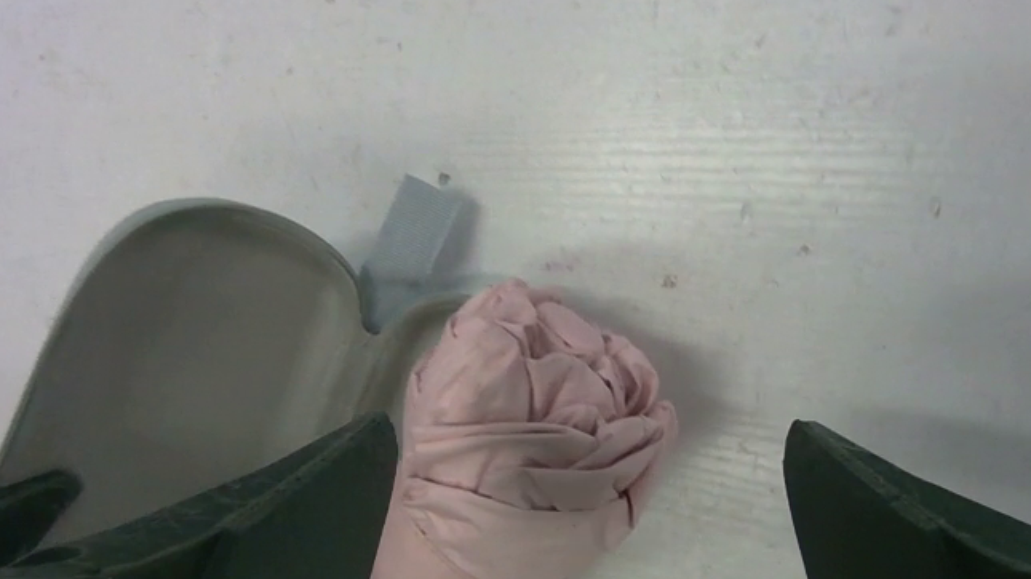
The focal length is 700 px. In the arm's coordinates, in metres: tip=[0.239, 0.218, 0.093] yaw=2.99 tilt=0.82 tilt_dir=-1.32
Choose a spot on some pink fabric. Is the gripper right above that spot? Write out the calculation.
Pink fabric: pixel (539, 416)
Spot straight below the gripper: (657, 390)
Error right in the picture ≈ -0.025 m
Error up in the picture ≈ -0.005 m
Picture right, in the arm's axes = (cos(yaw), sin(yaw)) = (cos(2.99), sin(2.99)) = (-0.989, 0.151)
Picture up, in the arm's axes = (-sin(yaw), cos(yaw)) = (-0.151, -0.989)
Move = error right × picture right + error up × picture up = -0.025 × (-0.989, 0.151) + (-0.005) × (-0.151, -0.989) = (0.025, 0.001) m
New position = tip + move = (0.239, 0.218) + (0.025, 0.001) = (0.264, 0.219) m
Distance to move = √(0.025² + 0.001²) = 0.025 m
Lined up (within 0.02 m)? 0.025 ≥ 0.02, so no
